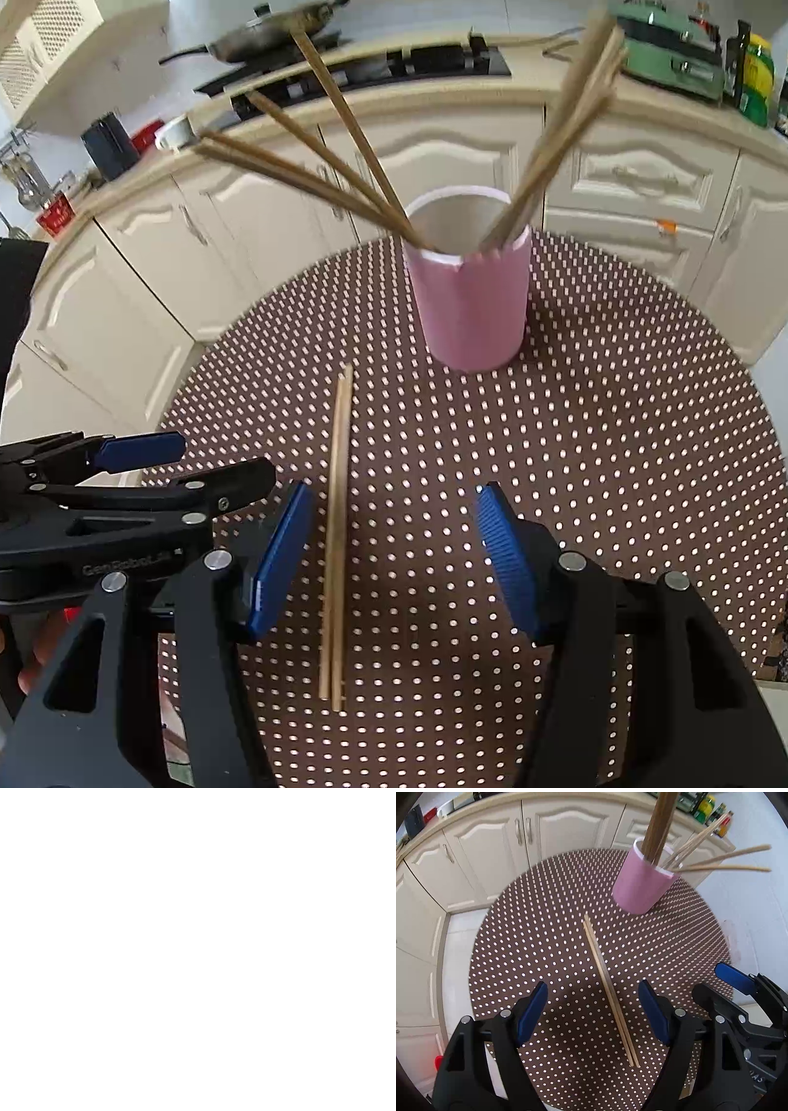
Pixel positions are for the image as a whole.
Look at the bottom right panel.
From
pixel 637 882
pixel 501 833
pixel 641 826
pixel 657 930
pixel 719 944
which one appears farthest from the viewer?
pixel 641 826

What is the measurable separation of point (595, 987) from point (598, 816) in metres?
0.633

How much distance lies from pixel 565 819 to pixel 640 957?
1.964 ft

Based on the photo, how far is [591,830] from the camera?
1.724 ft

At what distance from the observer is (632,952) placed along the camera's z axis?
0.762 ft

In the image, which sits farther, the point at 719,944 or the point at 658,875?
the point at 719,944

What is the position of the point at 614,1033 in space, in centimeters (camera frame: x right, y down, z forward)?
(3.1, 12.7, 18.5)

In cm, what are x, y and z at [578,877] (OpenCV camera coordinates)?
(-2.6, -12.4, 26.5)

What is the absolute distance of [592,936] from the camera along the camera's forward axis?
0.738 feet

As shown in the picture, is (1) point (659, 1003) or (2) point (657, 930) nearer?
(1) point (659, 1003)

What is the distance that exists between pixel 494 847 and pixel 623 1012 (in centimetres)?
78.9

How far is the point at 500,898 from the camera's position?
225mm

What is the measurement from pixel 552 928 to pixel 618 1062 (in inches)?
8.92

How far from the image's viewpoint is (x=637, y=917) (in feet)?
0.844

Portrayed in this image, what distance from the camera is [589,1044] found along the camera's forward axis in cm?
17.4

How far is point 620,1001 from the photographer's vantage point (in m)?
0.203

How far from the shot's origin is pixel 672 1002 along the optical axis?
213 mm
